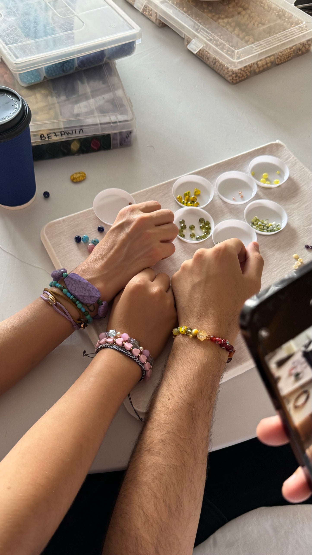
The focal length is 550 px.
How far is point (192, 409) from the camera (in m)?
0.51
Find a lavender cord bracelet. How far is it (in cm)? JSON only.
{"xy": [62, 308], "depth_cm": 56.5}
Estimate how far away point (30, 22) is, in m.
0.73
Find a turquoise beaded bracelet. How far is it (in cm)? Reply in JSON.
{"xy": [73, 299], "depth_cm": 57.4}
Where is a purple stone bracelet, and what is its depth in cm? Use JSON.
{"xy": [82, 288], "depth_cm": 57.5}
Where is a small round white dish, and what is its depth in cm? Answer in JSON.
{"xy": [234, 232], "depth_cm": 65.9}
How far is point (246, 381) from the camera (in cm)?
55.7
